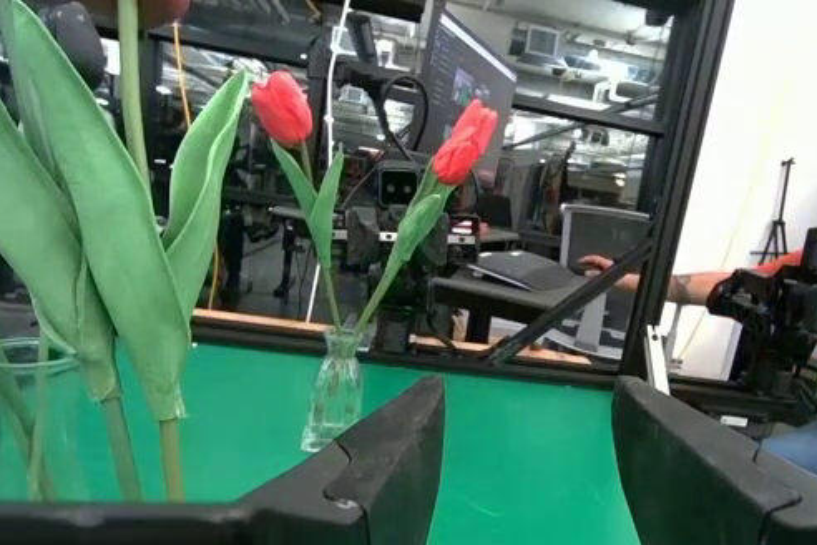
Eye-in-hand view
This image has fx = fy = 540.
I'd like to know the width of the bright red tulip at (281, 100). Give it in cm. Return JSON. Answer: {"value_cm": 3.6}
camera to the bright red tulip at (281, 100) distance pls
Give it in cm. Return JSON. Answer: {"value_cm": 36.6}
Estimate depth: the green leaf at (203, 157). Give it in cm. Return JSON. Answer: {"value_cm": 14.6}
